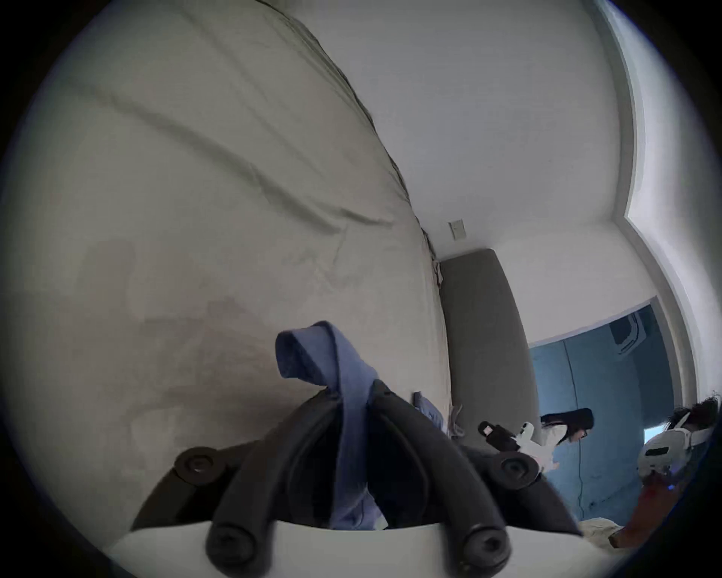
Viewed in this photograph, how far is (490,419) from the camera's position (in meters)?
0.836

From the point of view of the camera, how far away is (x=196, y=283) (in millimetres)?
138

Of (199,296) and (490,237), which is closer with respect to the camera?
(199,296)

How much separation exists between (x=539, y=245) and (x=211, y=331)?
1.864 meters

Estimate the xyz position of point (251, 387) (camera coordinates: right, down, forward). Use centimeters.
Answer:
(-9.3, 8.3, 15.4)

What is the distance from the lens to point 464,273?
1.489m

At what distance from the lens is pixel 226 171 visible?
162 mm

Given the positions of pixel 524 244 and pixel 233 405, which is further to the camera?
pixel 524 244

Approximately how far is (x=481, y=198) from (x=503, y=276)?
1.815 feet

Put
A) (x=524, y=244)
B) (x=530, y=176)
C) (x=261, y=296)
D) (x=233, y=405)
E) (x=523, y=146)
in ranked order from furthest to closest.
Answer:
(x=524, y=244), (x=530, y=176), (x=523, y=146), (x=261, y=296), (x=233, y=405)

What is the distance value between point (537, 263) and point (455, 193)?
823mm

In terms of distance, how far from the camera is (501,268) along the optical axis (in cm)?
130.8

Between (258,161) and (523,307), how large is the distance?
6.368ft

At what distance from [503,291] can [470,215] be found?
57.1cm

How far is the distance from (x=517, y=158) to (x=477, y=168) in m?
0.281

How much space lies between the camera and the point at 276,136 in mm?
231

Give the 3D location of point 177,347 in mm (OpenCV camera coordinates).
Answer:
(-138, 44, 118)

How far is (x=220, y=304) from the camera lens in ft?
0.504

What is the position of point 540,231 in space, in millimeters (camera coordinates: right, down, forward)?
(1413, -454, 1255)

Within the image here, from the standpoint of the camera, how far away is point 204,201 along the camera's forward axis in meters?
0.144

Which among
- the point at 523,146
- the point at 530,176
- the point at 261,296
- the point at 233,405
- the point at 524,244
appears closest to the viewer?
the point at 233,405

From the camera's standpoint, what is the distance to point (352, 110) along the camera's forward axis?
555mm

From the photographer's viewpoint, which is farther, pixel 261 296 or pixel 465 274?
pixel 465 274
